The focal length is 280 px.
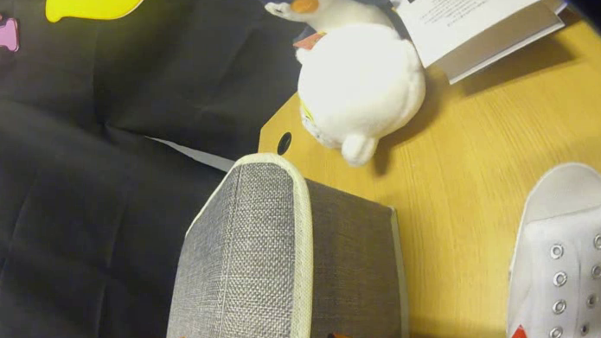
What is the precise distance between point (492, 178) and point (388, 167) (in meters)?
0.131

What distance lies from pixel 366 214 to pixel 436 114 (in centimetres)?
14.7

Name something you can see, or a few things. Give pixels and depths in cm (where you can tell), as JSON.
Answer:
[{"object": "open booklet", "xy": [466, 9]}, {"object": "plush penguin", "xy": [356, 78], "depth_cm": 26.2}, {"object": "white canvas lace-up shoe", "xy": [565, 277]}, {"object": "wooden table", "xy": [474, 165], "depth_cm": 21.5}, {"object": "storage box", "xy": [356, 277], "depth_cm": 19.2}]

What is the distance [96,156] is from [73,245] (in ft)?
1.275

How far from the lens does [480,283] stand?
0.551 feet

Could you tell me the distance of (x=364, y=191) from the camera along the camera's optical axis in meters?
0.336

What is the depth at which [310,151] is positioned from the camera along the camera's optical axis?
50.8 cm

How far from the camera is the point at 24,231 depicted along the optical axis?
601 mm

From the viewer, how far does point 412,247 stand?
0.244 meters

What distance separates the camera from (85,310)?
0.589 meters

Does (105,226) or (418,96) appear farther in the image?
(105,226)

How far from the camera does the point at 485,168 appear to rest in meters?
0.204

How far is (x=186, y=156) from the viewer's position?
1023 mm

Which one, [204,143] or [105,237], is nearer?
[105,237]

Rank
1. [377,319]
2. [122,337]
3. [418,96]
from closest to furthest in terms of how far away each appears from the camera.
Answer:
[377,319] → [418,96] → [122,337]

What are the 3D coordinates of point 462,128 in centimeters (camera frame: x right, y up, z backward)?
(15.3, 5.2, -23.7)

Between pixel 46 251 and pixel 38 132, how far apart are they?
0.565m

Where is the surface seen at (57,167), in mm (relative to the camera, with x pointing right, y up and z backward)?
(-876, 68, -770)
